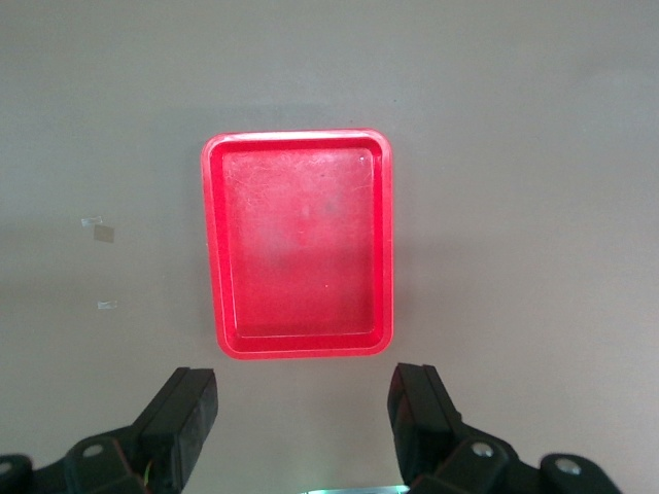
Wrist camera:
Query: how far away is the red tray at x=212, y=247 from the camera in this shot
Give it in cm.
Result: 57.6 cm
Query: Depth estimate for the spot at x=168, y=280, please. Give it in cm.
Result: 60.9 cm
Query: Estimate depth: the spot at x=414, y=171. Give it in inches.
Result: 22.9 in
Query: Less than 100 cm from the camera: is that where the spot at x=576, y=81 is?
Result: yes
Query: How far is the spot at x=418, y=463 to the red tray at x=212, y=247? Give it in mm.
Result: 457 mm
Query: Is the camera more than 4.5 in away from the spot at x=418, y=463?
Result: yes
